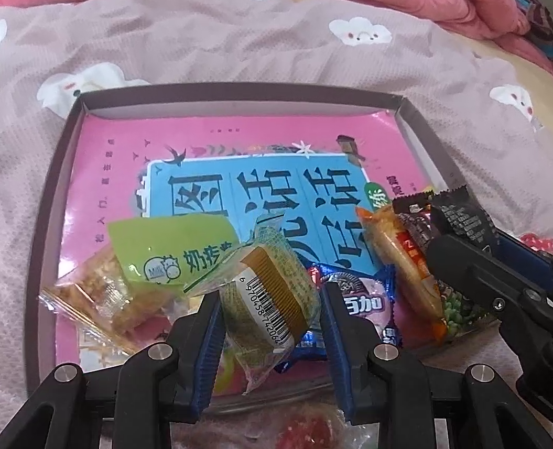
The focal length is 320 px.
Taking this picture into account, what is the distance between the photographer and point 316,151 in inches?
10.14

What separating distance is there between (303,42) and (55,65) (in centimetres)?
28.7

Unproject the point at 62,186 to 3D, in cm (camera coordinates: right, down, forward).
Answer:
(-14.2, -2.3, 18.1)

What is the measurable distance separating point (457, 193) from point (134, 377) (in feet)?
0.48

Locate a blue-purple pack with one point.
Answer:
(362, 309)

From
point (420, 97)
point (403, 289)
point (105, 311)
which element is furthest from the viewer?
point (420, 97)

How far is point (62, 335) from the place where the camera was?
142mm

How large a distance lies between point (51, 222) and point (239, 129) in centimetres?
16.0

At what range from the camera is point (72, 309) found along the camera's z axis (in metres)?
0.14

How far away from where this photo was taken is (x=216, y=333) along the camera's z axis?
9.4 cm

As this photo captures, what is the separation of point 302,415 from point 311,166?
178 millimetres

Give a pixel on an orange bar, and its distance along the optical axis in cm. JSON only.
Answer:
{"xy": [399, 257], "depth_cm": 18.7}

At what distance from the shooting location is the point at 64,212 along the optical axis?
0.18 meters

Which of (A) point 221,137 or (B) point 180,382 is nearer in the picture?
(B) point 180,382

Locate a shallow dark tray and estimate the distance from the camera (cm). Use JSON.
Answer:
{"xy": [49, 184], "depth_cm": 16.3}

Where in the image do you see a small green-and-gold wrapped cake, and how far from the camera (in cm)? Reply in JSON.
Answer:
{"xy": [268, 294], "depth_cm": 9.9}

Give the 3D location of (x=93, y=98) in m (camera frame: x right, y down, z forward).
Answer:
(-0.147, -0.099, 0.215)

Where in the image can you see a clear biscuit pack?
(100, 304)

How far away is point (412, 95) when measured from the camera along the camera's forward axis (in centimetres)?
32.7

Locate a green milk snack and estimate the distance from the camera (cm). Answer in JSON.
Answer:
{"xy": [166, 249], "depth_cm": 14.4}

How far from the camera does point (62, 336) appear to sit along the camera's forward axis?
0.14 meters

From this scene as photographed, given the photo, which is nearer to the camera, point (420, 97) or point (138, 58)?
point (138, 58)

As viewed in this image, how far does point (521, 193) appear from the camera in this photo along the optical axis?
283 millimetres
